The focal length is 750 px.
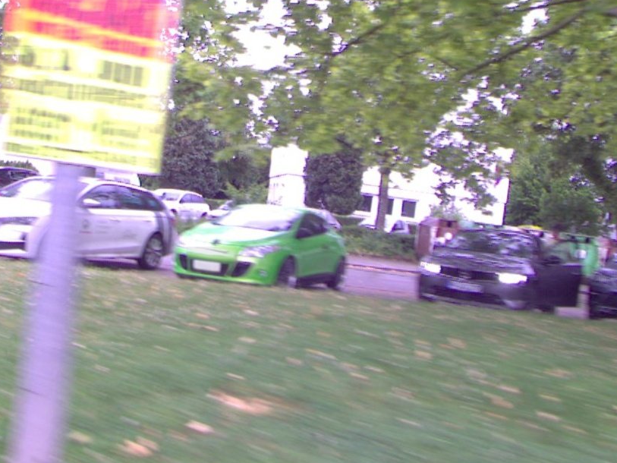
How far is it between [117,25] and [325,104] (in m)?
9.01

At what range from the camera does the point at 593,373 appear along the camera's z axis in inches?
230

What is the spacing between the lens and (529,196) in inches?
2461

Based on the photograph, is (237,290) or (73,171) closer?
(73,171)

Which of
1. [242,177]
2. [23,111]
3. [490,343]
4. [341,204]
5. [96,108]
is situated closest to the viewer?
[23,111]

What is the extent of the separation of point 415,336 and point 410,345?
23.0 inches

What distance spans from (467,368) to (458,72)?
9.32m

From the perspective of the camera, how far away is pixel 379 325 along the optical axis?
6.71 m

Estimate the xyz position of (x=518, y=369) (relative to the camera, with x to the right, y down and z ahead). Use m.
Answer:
(1.49, 0.95, 5.51)

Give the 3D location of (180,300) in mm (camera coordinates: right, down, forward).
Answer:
(-1269, 648, 7320)

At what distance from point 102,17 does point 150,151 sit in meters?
0.53

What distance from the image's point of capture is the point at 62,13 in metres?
2.65

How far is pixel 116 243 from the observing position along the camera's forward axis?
12.1 meters

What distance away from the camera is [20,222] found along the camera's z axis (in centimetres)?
1004

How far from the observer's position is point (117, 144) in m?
2.84

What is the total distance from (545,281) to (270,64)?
583cm

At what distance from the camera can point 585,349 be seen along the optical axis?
272 inches

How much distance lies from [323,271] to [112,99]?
10.2m

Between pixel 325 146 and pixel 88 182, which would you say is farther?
pixel 325 146

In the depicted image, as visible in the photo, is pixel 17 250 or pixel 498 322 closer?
pixel 498 322

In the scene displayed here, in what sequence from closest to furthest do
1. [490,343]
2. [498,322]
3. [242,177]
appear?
[490,343] → [498,322] → [242,177]

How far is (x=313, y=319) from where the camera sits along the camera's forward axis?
6720 mm

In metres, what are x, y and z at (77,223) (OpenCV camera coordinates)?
(-0.89, -0.03, 2.81)
